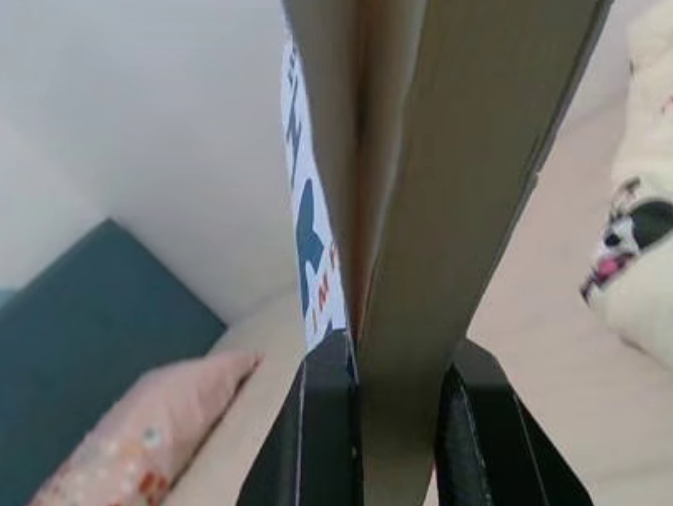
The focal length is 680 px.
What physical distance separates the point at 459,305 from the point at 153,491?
124.3 cm

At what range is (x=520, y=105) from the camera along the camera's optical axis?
0.209 feet

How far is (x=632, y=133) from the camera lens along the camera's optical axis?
0.844 m

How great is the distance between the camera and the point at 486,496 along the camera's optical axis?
0.069 meters

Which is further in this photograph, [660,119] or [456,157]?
[660,119]

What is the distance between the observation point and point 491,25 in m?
0.063

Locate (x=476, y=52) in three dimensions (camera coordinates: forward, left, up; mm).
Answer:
(63, -13, 19)

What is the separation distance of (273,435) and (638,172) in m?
0.747

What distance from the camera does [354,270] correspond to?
0.075 metres

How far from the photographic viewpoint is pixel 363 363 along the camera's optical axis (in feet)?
0.266

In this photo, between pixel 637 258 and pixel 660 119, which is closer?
pixel 637 258

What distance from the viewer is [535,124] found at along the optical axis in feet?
0.210

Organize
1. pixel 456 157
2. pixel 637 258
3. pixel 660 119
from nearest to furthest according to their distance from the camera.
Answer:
1. pixel 456 157
2. pixel 637 258
3. pixel 660 119

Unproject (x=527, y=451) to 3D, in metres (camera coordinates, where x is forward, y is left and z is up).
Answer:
(0.073, -0.021, -0.022)

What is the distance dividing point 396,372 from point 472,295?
15 millimetres

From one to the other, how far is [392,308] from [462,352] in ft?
0.054

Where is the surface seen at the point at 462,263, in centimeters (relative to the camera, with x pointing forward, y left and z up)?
(7.0, -1.3, -0.1)

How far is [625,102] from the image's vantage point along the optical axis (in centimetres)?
101.9

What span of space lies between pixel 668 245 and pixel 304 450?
52.8 cm

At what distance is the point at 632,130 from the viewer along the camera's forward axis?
854 millimetres

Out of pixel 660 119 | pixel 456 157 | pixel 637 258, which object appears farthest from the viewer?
pixel 660 119
